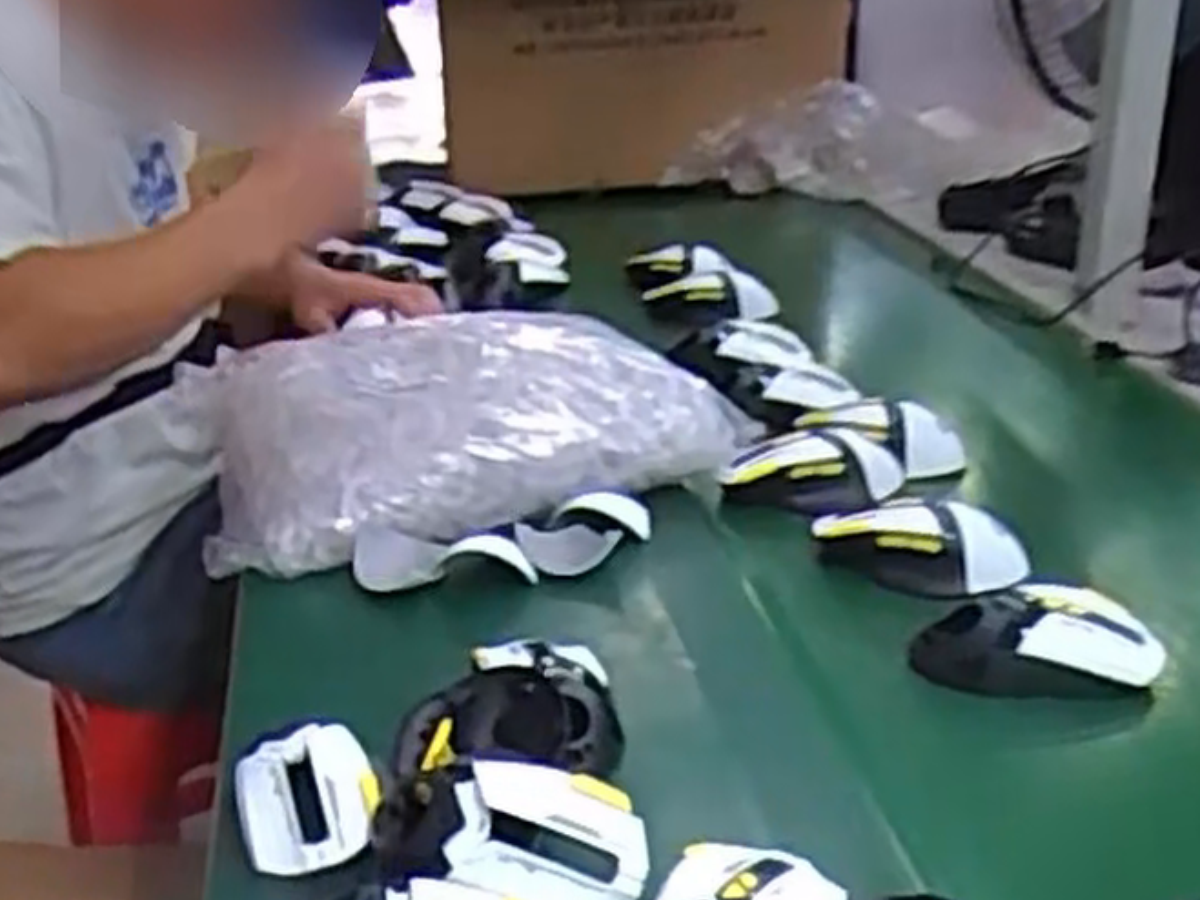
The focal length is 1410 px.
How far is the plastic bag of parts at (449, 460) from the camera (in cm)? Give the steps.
Edges: (204, 552), (756, 424)
Real size ≈ 39.8 cm
Size in pixels = sqrt((756 - 204)^2 + (552 - 424)^2) = 567 px
Depth = focal length * real size / size in pixels = 1410 * 39.8 / 567 = 99.0 cm
